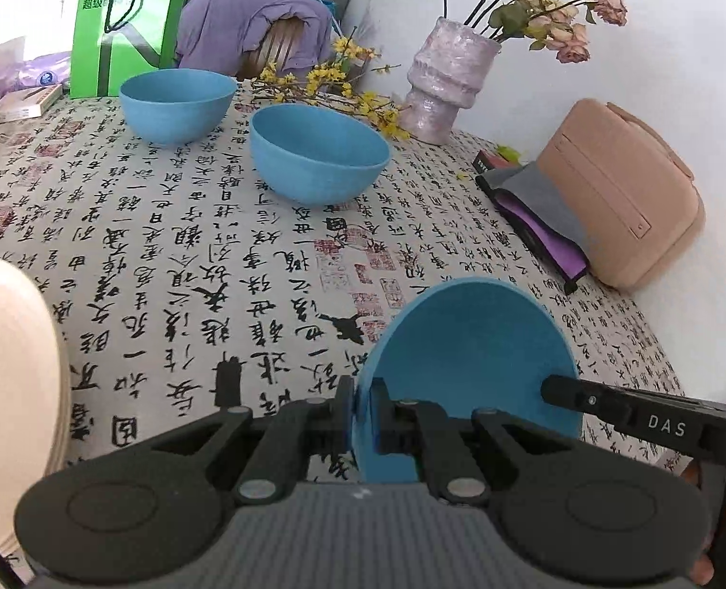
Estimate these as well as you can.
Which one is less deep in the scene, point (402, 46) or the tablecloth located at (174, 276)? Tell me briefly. The tablecloth located at (174, 276) is the nearer one.
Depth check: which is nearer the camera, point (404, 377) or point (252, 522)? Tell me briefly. The nearer one is point (252, 522).
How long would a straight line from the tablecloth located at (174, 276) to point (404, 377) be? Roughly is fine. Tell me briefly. Around 19 cm, point to point.
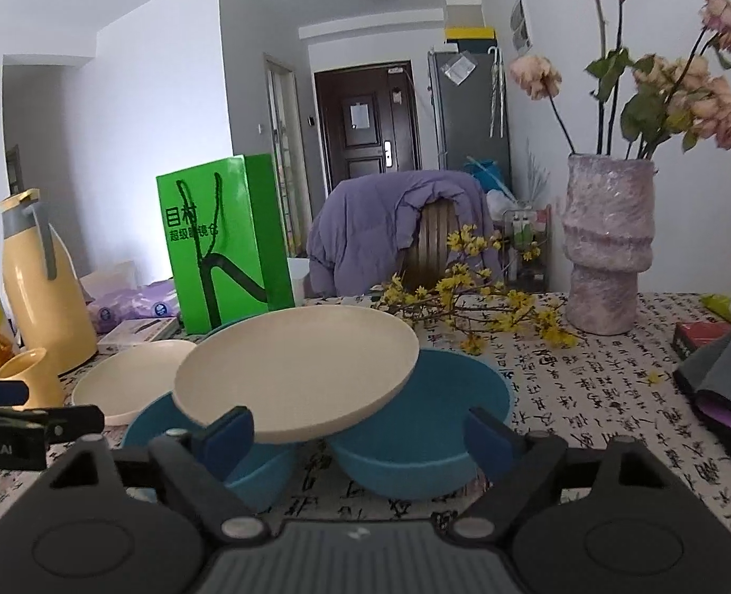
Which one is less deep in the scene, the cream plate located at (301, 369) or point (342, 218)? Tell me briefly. The cream plate located at (301, 369) is the nearer one.
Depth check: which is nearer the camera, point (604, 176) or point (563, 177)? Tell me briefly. The nearer one is point (604, 176).
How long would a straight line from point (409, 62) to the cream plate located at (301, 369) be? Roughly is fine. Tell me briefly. Around 479 cm, point to point.
